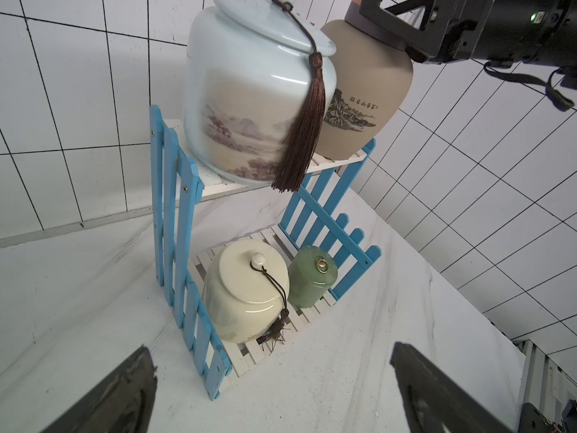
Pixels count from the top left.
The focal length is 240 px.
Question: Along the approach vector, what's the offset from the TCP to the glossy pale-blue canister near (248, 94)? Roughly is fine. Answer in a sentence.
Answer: The gripper's remaining advance to be level with the glossy pale-blue canister near (248, 94) is 12cm.

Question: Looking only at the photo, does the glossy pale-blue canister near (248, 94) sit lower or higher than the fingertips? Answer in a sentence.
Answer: The glossy pale-blue canister near (248, 94) is higher in the photo.

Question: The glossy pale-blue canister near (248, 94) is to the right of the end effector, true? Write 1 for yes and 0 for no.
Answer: 0

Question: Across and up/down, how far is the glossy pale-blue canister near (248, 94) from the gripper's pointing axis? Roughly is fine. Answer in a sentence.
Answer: The in-plane displacement from the gripper axis to the glossy pale-blue canister near (248, 94) amounts to 1cm left and 8cm up.

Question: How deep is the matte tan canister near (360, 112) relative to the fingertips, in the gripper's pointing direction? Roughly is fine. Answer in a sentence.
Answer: Along the tool axis, the matte tan canister near (360, 112) sits beyond the tool tip by 22cm.

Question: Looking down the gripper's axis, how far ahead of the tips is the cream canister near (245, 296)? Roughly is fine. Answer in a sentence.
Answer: In the gripper's forward direction, the gap from the tips to the cream canister near (245, 296) measures 17cm.

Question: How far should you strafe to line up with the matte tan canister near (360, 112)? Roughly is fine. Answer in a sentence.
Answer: With respect to the gripper tips, the lateral displacement of the matte tan canister near (360, 112) is 10cm right.

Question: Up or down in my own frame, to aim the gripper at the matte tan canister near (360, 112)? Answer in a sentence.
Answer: To aim directly at the matte tan canister near (360, 112), the end effector must shift, in its own frame, up.

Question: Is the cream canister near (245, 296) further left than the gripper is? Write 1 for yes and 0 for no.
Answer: 1

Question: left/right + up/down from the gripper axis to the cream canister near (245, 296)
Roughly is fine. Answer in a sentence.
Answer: To line the gripper up with the cream canister near (245, 296) in its own frame, it should move 3cm left and 13cm down.

